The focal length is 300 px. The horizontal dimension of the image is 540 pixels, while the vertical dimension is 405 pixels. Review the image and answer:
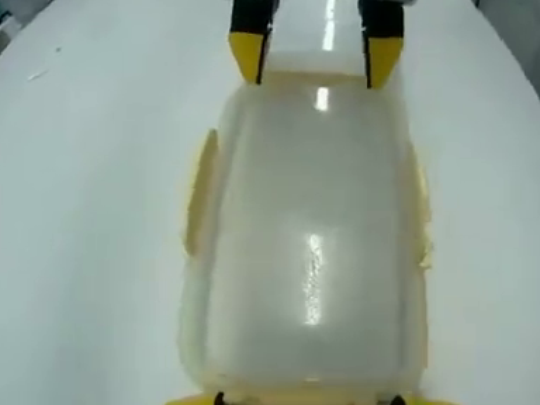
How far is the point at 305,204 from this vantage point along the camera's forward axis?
149mm

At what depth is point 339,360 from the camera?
113mm

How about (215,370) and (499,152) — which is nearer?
(215,370)

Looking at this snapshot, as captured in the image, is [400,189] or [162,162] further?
[162,162]

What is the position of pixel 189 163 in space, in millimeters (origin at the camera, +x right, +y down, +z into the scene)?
(-48, -24, 174)

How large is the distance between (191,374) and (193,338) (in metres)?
0.02

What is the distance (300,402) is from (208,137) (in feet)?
0.50

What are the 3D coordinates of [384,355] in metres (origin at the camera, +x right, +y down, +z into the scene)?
(0.050, 0.066, 0.111)

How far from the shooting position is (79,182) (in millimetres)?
186

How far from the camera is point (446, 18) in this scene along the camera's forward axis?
24.1cm

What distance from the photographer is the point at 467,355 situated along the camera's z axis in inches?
4.14

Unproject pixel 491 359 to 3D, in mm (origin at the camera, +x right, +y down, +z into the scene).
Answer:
(109, 73, 101)

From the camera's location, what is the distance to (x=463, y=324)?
0.369 feet

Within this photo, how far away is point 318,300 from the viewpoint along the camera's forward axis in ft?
0.42

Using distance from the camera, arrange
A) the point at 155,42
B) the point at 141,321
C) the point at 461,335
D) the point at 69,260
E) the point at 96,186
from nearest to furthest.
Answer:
the point at 461,335 → the point at 141,321 → the point at 69,260 → the point at 96,186 → the point at 155,42

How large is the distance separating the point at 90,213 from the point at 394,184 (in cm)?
18.5

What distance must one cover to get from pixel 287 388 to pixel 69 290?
0.14m

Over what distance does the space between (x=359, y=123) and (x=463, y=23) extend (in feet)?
0.76

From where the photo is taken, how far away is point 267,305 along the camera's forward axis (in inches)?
5.06

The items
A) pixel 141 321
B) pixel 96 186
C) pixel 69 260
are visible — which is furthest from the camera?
pixel 96 186

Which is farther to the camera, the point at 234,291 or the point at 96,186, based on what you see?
the point at 96,186

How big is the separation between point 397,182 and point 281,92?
3.76 inches

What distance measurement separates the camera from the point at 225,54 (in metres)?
0.22
